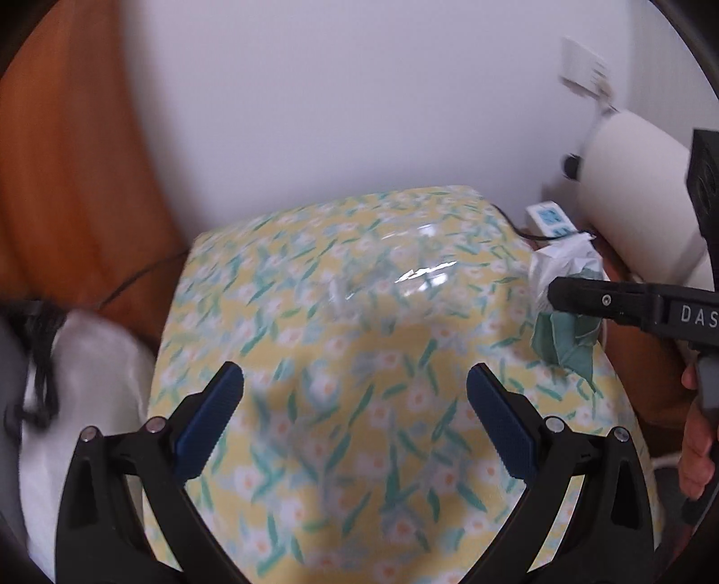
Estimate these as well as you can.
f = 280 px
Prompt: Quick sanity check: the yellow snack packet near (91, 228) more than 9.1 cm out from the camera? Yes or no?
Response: I can't tell, because I don't see any yellow snack packet.

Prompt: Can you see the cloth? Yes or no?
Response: yes

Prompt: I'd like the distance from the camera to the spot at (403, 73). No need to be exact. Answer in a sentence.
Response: The camera sees the spot at (403, 73) at a depth of 26 cm.

